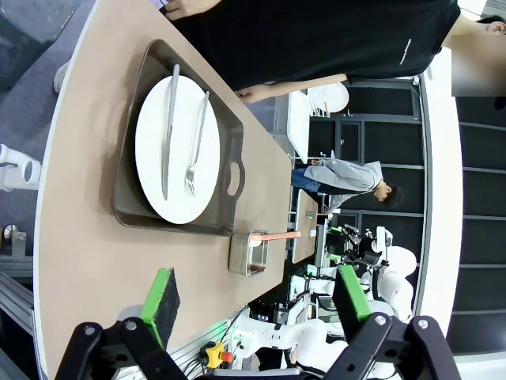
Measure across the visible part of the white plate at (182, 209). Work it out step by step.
True span ≈ 23.8 cm
Opposite edges: (177, 85), (177, 223)
Span in the image = 223 - 85 = 138 px
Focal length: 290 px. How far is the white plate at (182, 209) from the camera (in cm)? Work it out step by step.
Distance = focal length * true span / span in the image = 290 * 23.8 / 138 = 50.0 cm
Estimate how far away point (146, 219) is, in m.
0.43
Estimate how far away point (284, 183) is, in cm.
125.5
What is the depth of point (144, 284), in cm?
42.5
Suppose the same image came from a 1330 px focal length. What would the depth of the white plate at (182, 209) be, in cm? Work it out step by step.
Distance = focal length * true span / span in the image = 1330 * 23.8 / 138 = 229.4 cm
